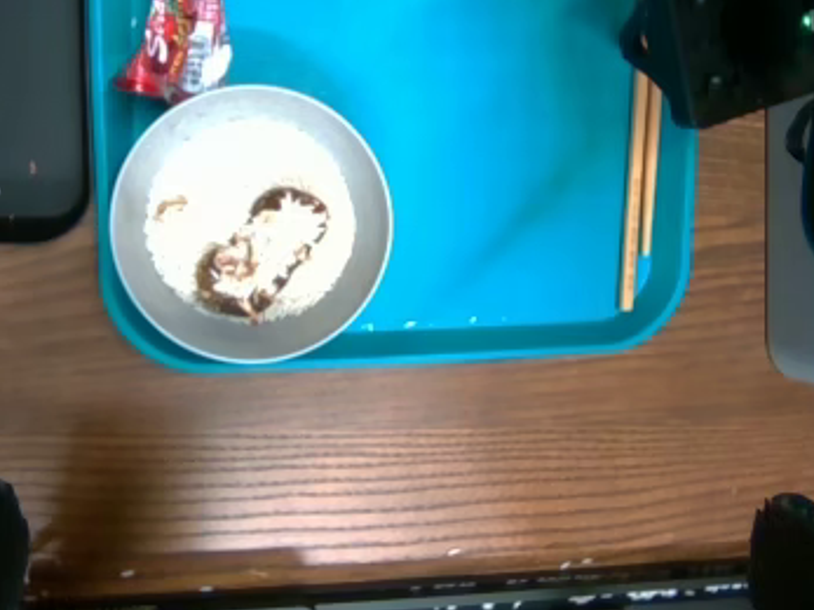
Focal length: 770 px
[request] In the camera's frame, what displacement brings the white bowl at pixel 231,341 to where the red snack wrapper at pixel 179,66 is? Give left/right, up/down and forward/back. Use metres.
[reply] left: 0.020 m; up: 0.123 m; back: 0.016 m
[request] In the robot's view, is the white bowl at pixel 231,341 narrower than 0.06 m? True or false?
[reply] false
